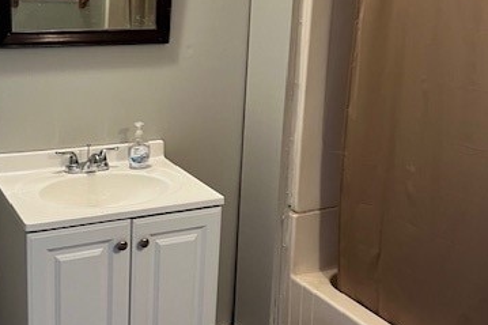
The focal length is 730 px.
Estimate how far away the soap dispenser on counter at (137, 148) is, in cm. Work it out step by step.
Opposite edges: (139, 121), (139, 168)
Real span: about 16.2 cm
Span in pixels = 168 - 121 = 47 px
Depth = focal length * real span / span in pixels = 730 * 16.2 / 47 = 251.6 cm
